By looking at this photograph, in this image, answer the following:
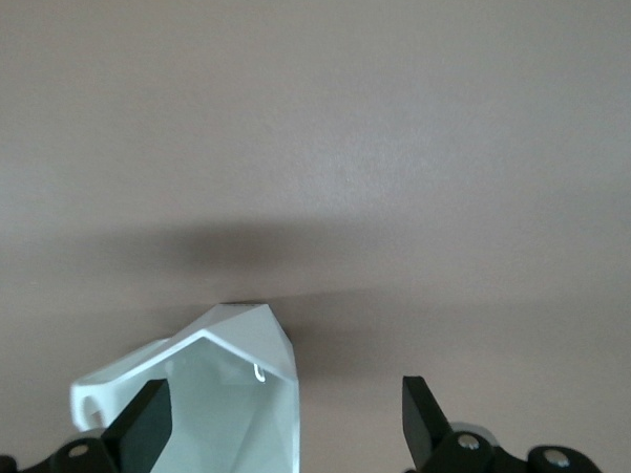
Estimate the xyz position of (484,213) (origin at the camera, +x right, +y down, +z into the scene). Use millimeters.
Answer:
(111, -15, 266)

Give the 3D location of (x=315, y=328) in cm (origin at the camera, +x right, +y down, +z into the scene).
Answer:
(0.0, 6.1, 27.0)

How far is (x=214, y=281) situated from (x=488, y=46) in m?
0.231

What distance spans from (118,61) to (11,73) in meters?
0.067

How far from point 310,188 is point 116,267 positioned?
13.7cm

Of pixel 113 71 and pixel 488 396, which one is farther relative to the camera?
pixel 488 396

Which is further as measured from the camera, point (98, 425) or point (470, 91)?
point (470, 91)

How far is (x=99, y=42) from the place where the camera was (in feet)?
0.824

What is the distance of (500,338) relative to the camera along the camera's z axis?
27.3cm

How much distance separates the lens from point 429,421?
0.117 m

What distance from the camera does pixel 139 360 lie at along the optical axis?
0.203 m

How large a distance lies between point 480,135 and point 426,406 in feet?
0.636

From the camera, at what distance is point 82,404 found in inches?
7.35

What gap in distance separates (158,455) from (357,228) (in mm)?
172

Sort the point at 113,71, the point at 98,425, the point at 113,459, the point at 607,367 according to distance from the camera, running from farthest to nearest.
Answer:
the point at 607,367 > the point at 113,71 > the point at 98,425 > the point at 113,459

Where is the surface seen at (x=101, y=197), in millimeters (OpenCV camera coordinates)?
(-138, -25, 259)

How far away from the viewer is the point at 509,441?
279 mm

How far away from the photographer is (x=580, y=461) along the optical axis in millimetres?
94

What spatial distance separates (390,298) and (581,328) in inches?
5.22

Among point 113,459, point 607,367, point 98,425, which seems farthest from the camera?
point 607,367

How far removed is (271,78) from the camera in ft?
0.838

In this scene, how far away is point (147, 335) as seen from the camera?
26.8 cm

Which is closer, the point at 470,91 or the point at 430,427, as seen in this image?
the point at 430,427
